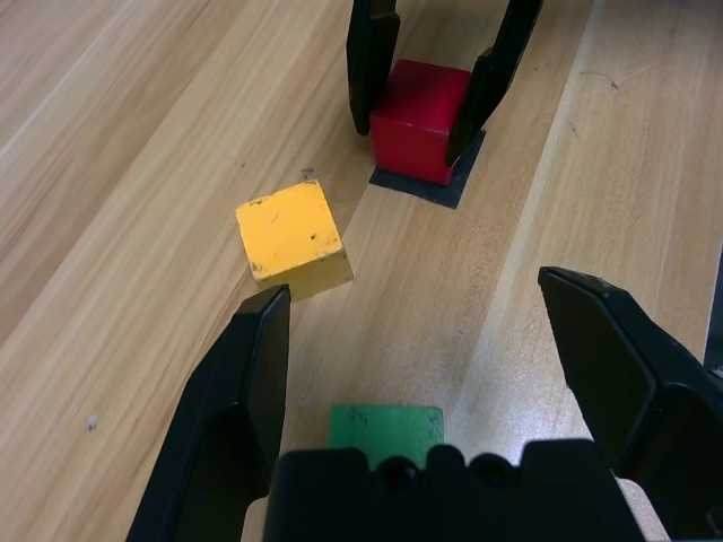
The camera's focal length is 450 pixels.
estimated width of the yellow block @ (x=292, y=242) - 3.9 centimetres
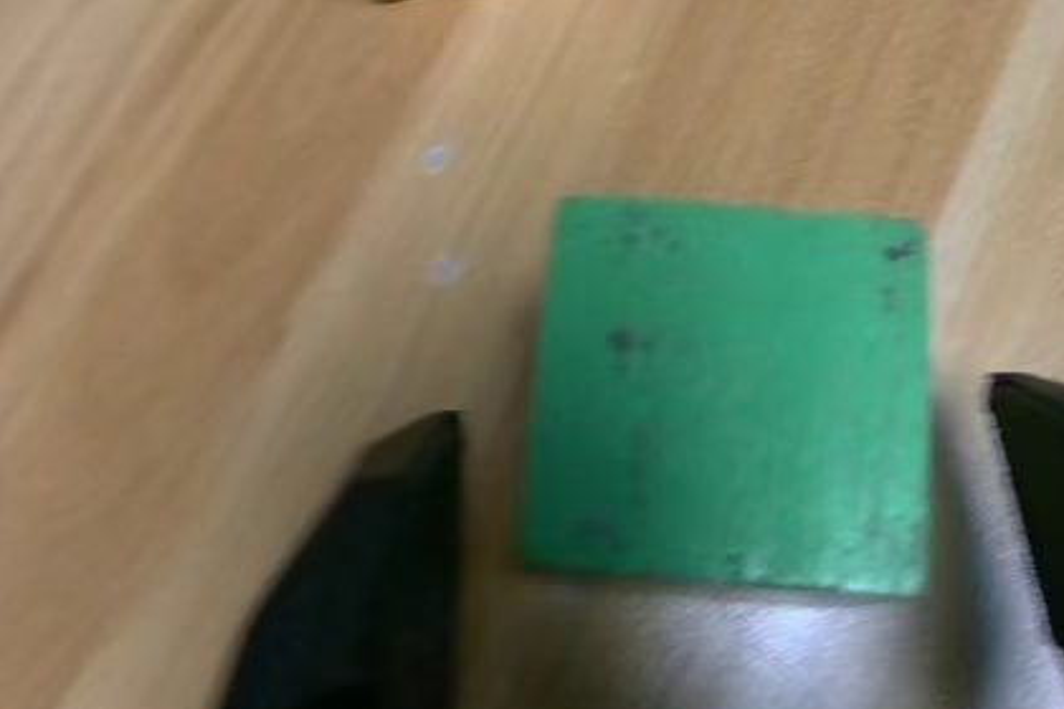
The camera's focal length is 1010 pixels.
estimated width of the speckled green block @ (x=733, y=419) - 4.0 centimetres
